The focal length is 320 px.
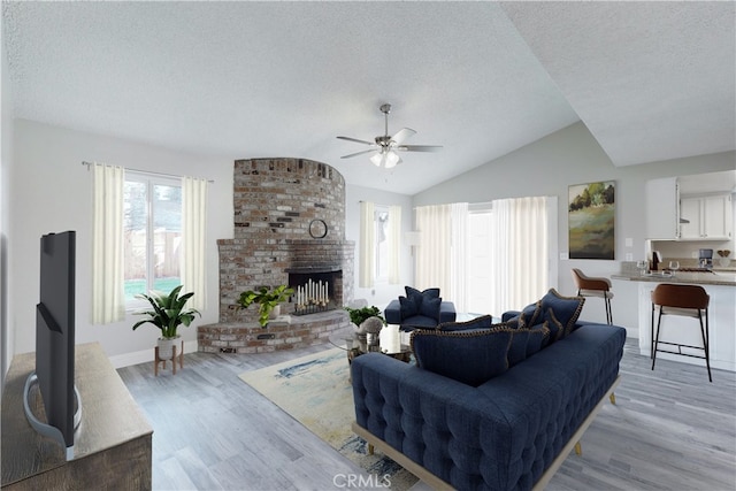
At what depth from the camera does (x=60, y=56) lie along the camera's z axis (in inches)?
96.2

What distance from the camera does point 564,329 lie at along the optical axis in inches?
94.9

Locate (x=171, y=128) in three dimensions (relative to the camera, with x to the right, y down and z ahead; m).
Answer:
(-2.17, -1.30, 3.56)

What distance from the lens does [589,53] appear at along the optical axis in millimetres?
2500

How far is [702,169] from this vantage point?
4238 mm

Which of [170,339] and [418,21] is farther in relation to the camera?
[170,339]

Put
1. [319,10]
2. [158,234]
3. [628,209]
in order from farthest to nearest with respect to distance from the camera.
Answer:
[628,209] > [158,234] > [319,10]

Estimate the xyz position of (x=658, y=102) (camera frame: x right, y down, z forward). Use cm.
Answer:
(284, -140, 315)

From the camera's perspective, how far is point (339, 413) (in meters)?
2.60

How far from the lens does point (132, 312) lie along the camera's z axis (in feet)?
12.2

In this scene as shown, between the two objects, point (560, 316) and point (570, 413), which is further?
point (560, 316)

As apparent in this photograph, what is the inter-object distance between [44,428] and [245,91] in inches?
117

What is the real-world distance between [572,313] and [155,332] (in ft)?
14.5

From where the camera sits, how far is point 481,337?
1681 millimetres

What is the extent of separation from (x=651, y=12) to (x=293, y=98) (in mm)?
2947

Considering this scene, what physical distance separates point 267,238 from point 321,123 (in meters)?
1.76

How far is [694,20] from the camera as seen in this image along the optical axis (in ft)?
7.08

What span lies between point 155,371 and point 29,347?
111 cm

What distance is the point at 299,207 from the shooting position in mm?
4852

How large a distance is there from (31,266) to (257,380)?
2.44 m

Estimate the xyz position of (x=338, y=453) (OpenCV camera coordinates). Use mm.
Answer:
(-193, 1372, 2117)

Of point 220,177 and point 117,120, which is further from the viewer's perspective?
point 220,177

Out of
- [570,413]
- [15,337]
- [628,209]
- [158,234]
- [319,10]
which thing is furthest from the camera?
[628,209]
